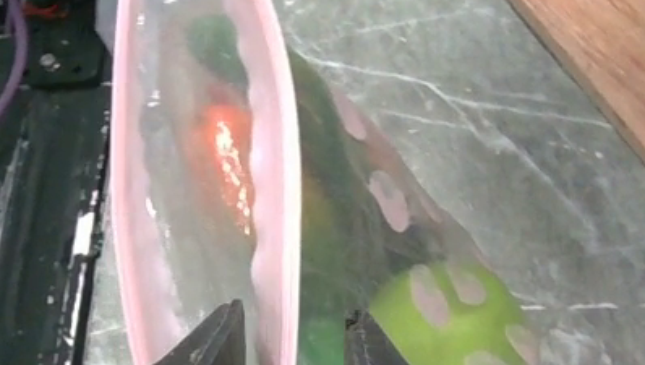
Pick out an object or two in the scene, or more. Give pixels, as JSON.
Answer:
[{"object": "apple", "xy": [451, 323]}]

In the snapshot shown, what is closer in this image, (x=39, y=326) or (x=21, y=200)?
(x=39, y=326)

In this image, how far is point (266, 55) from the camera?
161 millimetres

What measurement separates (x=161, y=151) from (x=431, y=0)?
1.325 feet

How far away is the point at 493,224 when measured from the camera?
1.432 feet

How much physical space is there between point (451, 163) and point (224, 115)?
31.1cm

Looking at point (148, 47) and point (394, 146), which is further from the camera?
point (394, 146)

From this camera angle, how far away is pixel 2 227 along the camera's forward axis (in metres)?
0.466

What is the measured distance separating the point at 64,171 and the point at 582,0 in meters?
0.378

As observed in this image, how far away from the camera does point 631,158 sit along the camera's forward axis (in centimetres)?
44.8

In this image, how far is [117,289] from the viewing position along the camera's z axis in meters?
0.441

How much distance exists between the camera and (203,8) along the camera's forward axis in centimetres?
16.8

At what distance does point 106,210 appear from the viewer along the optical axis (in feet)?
1.545

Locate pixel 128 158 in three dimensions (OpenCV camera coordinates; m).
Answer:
(-0.043, -0.005, 0.155)

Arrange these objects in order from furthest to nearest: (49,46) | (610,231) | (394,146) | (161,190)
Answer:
(49,46) → (394,146) → (610,231) → (161,190)

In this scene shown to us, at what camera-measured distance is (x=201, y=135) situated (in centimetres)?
16.5

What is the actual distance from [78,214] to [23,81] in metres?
0.121

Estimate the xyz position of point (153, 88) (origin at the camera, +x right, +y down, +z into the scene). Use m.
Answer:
(-0.039, -0.021, 0.163)
